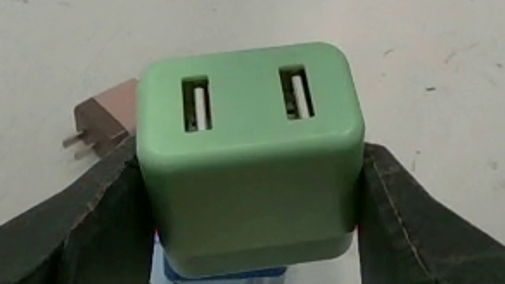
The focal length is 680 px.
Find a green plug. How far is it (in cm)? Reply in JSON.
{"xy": [249, 135], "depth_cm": 11.7}
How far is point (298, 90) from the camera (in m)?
0.126
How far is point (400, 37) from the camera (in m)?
0.519
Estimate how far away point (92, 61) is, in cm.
47.4
